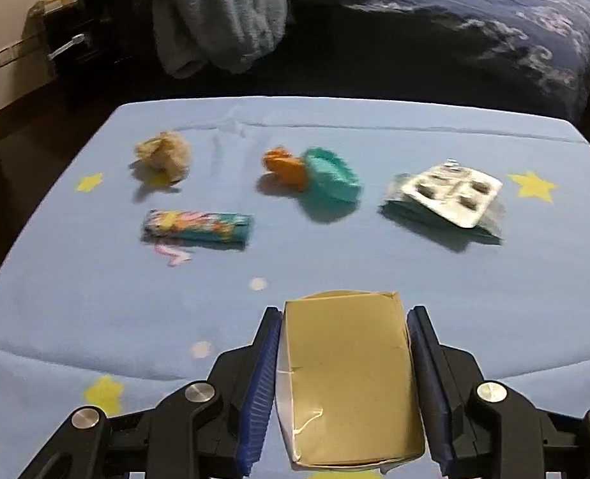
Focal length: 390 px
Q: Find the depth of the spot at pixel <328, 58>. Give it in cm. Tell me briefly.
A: About 82.9 cm.
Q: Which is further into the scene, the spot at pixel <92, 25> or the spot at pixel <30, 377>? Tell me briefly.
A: Looks like the spot at pixel <92, 25>.
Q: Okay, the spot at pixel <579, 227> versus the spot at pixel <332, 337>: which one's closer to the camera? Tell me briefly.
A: That's the spot at pixel <332, 337>.
